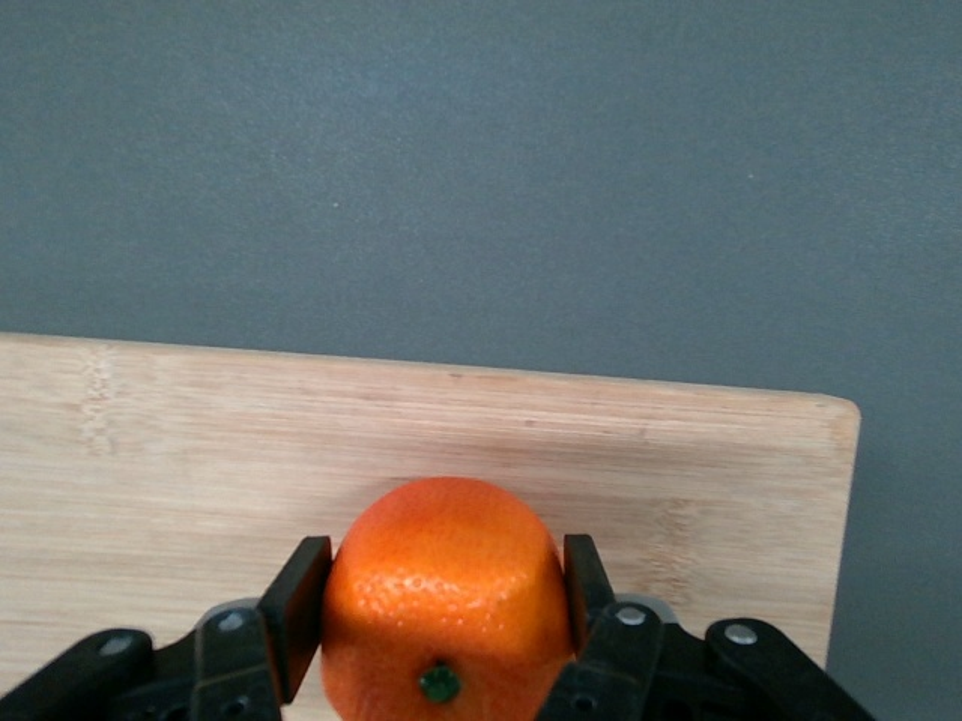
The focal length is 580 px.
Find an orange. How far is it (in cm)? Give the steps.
Position in the image: (445, 612)
Opposite edges: (323, 599), (565, 599)
Size in pixels = 565 - 323 = 242 px
True size ≈ 5.7 cm
Distance = focal length · true size / size in pixels = 580 · 5.7 / 242 = 13.7 cm
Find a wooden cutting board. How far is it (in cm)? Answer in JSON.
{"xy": [169, 472], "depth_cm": 18.4}
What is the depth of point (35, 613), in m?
0.19
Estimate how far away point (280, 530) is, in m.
0.19
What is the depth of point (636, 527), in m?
0.19
